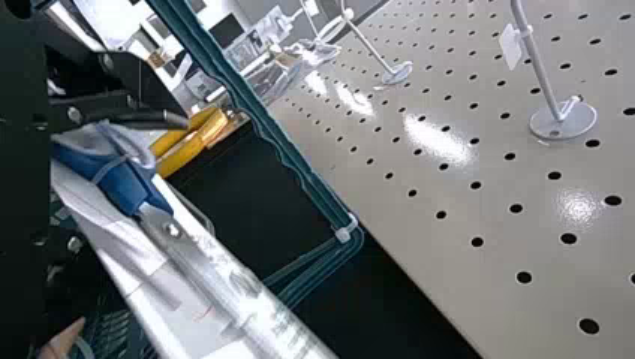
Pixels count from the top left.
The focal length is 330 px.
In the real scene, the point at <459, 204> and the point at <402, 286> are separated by 6.1 cm, point to point.
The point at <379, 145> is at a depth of 28.0 cm.
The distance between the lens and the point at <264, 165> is 40.5 cm.
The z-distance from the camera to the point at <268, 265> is 28.0 cm.
